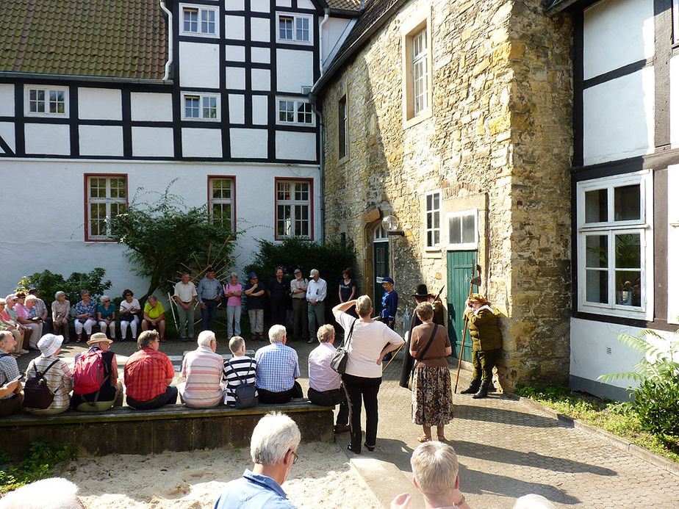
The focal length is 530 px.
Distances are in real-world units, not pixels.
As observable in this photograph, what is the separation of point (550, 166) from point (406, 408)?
3.68 metres

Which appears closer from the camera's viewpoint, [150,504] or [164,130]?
[150,504]

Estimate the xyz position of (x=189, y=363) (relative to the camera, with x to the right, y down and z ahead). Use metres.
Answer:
(-1.51, 1.11, 5.40)

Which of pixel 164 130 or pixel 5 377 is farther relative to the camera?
pixel 164 130

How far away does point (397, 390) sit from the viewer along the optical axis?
7.55 m

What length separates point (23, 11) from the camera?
50.0 ft

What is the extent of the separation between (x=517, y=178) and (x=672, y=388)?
3155 mm

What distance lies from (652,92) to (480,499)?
476cm

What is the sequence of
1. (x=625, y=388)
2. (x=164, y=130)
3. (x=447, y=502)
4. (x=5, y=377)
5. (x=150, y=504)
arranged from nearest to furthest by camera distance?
1. (x=447, y=502)
2. (x=150, y=504)
3. (x=5, y=377)
4. (x=625, y=388)
5. (x=164, y=130)

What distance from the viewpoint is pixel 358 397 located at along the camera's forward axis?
5.23 m

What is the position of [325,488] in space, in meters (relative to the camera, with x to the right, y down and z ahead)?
(-0.11, 1.95, 4.45)

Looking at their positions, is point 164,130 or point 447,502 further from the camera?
point 164,130

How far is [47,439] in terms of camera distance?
5098 mm

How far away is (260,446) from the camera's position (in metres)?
2.25

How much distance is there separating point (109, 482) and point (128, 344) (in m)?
7.48

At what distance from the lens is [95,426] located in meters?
5.18

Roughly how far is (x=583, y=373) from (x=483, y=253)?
6.60 feet

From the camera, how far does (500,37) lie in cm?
710

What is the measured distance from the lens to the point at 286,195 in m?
16.3

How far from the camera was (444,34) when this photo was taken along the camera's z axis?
8.65 m

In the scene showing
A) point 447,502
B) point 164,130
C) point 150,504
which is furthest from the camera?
point 164,130

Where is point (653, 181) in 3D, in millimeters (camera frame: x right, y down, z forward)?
(3479, -806, 5922)

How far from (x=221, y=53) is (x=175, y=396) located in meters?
12.1
